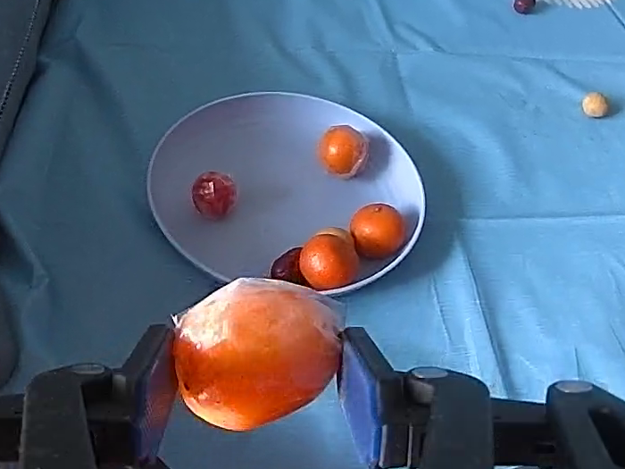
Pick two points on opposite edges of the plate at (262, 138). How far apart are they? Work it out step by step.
Actual size: about 20.0 cm
Opposite edges: (147, 173), (425, 208)
Apparent size = sqrt((425 - 147)^2 + (208 - 173)^2) = 280 px
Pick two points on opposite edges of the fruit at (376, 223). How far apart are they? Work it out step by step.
Actual size: about 3.8 cm
Opposite edges: (370, 203), (386, 256)
Apparent size = sqrt((386 - 370)^2 + (256 - 203)^2) = 55 px
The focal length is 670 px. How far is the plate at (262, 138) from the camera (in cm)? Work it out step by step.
Depth = focal length * actual size / apparent size = 670 * 20.0 / 280 = 47.9 cm
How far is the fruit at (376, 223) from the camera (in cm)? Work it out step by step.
Depth = focal length * actual size / apparent size = 670 * 3.8 / 55 = 46.3 cm
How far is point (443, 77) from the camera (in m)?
0.614
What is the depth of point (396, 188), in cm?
49.2
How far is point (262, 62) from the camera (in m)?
0.612
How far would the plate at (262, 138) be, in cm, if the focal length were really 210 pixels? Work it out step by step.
Depth = focal length * actual size / apparent size = 210 * 20.0 / 280 = 15.0 cm
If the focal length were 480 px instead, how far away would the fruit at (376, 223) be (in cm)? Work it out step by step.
Depth = focal length * actual size / apparent size = 480 * 3.8 / 55 = 33.2 cm
